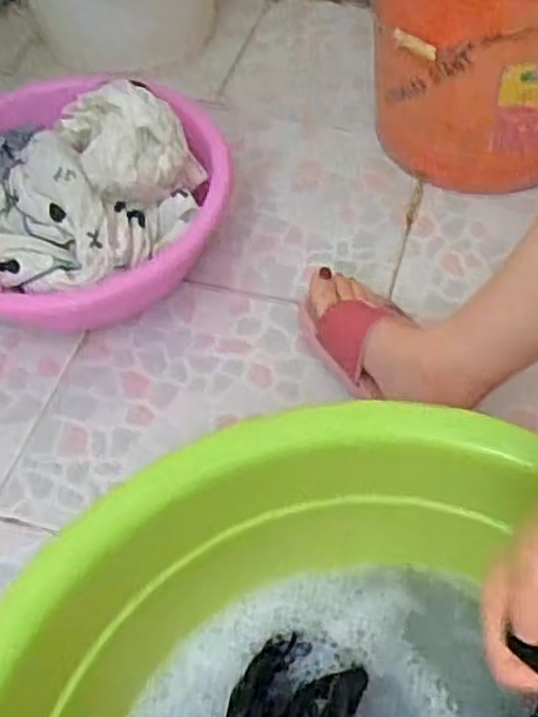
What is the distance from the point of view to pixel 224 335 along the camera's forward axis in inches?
31.59

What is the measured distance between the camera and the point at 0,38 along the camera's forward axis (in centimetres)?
107.3

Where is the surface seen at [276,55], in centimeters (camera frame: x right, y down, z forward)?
(1.1, -41.4, 105.7)

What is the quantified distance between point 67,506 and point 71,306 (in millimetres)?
179

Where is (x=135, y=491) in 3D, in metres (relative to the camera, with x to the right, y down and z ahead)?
(-0.081, 0.082, 0.502)

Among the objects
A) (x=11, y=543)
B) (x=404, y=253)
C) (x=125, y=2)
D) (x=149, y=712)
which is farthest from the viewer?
(x=125, y=2)

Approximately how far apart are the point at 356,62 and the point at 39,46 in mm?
418

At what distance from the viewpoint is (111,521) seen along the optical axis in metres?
0.50

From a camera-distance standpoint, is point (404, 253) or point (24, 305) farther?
point (404, 253)

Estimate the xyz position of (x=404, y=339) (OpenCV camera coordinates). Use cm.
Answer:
(11.8, -1.7, 66.8)

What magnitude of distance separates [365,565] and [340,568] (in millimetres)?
20

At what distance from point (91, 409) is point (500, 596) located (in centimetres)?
48.3

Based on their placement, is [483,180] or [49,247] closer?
[49,247]

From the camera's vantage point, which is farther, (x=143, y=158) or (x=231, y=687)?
(x=143, y=158)

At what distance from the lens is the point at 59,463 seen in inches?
29.02

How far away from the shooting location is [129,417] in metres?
0.76

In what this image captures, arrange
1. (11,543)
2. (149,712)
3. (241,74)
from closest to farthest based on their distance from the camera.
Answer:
(149,712), (11,543), (241,74)

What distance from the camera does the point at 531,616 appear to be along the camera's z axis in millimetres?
352

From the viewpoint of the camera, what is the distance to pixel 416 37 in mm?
737

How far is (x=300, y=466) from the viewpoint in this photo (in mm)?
531

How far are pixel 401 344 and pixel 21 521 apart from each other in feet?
1.19

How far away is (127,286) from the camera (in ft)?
2.44

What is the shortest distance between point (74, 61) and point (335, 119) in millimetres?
371
